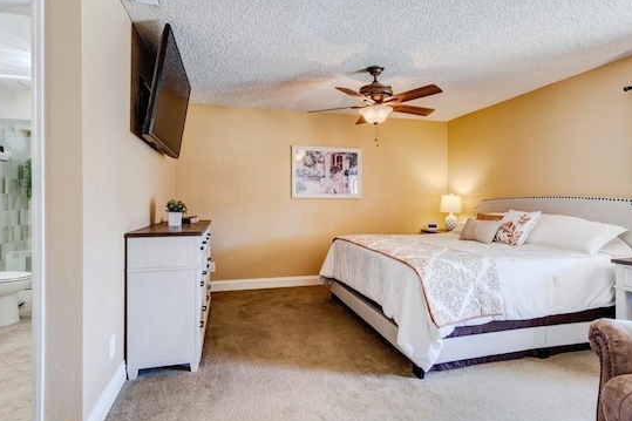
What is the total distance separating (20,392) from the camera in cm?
229

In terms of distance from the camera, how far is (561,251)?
3.06m

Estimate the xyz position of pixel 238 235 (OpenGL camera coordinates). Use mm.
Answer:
(-1078, -337, -4930)

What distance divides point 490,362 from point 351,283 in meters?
1.41

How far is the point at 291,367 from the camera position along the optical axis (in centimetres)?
261

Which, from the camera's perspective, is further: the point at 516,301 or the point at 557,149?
the point at 557,149

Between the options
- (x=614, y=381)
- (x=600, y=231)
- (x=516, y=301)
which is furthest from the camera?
(x=600, y=231)

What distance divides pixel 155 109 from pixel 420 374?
2530 mm

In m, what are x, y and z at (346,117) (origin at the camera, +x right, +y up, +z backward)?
(0.47, 1.42, -5.28)

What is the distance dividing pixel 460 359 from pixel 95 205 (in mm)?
2546

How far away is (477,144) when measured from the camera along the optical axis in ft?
16.5

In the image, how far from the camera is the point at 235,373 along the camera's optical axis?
2.53 meters

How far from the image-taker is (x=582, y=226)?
319 centimetres

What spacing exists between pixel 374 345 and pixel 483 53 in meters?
2.76

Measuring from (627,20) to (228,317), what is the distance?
4275 millimetres

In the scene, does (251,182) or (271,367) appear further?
(251,182)

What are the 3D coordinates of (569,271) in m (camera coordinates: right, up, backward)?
(1.99, -0.48, -2.70)

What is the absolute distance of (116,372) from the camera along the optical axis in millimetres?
2270

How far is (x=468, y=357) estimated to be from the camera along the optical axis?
100 inches

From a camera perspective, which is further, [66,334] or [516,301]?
[516,301]

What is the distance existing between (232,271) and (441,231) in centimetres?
316

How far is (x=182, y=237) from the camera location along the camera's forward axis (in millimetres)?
2476

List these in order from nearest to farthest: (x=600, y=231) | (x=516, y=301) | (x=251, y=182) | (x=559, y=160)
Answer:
1. (x=516, y=301)
2. (x=600, y=231)
3. (x=559, y=160)
4. (x=251, y=182)
